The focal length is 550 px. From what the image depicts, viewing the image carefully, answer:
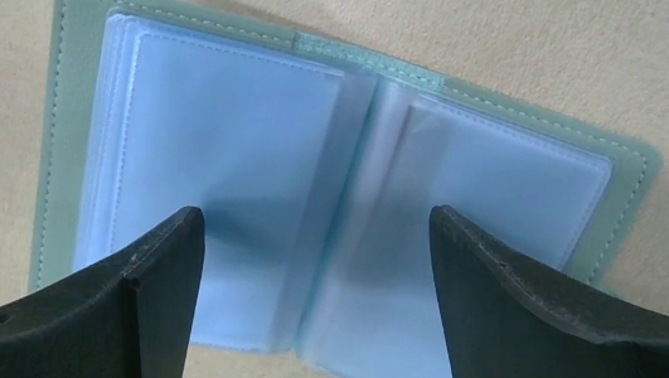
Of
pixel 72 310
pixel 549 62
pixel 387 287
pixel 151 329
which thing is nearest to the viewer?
pixel 72 310

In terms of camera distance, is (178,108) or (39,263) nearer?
(178,108)

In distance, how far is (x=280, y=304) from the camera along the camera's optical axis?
0.171m

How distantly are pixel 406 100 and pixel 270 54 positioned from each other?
0.124 feet

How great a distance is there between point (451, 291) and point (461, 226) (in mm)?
15

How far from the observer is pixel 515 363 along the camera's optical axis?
87mm

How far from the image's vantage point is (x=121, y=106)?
0.454 ft

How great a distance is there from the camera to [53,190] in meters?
0.191

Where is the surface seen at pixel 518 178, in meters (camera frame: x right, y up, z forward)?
(0.049, 0.003, 0.146)

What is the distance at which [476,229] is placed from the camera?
0.124m

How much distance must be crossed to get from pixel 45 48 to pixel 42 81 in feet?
0.037

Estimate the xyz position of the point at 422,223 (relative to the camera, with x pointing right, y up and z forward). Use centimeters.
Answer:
(2.4, -1.0, 15.4)

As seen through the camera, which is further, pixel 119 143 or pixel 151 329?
pixel 119 143

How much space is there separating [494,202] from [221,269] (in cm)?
8.1

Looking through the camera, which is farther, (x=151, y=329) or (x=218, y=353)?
(x=218, y=353)

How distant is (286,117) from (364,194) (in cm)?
3.2

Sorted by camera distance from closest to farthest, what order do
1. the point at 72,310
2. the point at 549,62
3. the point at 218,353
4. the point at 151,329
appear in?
the point at 72,310
the point at 151,329
the point at 549,62
the point at 218,353

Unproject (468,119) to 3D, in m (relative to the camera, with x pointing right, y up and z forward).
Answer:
(0.035, 0.019, 0.144)

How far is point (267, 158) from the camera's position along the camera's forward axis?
0.480ft

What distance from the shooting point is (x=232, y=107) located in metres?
0.140

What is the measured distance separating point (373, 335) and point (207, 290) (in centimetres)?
5.3

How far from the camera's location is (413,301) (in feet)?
0.537

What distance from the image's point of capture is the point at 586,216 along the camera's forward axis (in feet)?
0.487
